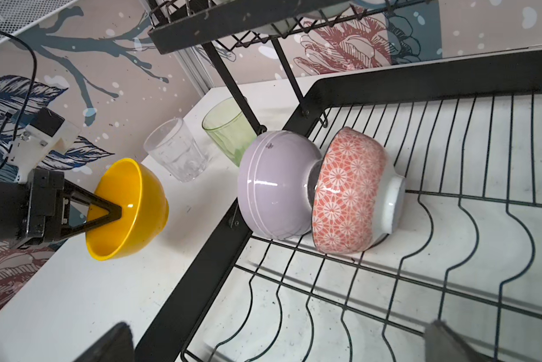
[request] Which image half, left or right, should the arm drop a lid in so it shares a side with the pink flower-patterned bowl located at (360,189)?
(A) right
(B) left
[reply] A
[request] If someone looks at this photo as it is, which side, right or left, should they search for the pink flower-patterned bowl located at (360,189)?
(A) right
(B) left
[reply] A
